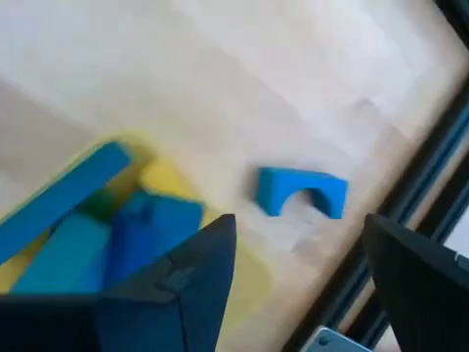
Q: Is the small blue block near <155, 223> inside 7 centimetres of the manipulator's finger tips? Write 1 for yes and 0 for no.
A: 0
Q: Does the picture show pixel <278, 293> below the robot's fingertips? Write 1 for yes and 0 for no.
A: 1.
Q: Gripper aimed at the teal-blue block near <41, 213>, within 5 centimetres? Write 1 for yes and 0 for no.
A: 0
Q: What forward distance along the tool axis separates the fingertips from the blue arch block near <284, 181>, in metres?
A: 0.118 metres.
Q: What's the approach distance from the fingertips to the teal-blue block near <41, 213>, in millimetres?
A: 37 millimetres.
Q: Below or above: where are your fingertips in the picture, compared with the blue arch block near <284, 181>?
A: Below.
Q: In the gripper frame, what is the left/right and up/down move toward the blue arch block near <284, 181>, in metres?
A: Left 0.002 metres, then down 0.031 metres.
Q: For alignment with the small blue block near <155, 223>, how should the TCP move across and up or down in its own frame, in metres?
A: Left 0.078 metres, then down 0.034 metres.
